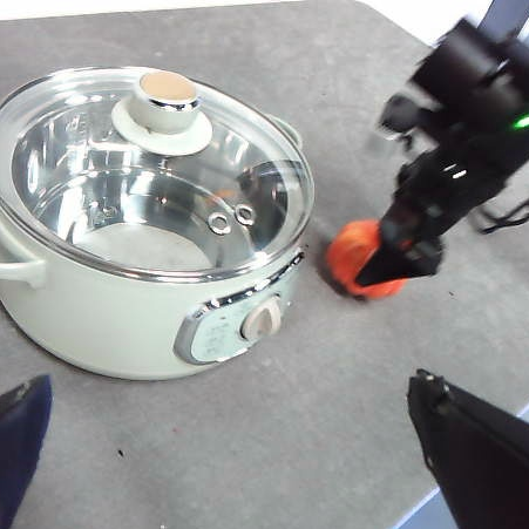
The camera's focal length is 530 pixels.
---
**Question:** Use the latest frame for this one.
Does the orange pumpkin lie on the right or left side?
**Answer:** Right.

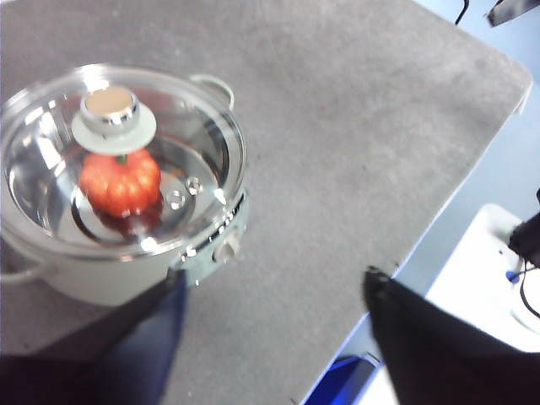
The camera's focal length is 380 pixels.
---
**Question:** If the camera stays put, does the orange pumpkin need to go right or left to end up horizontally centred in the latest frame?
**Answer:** Right.

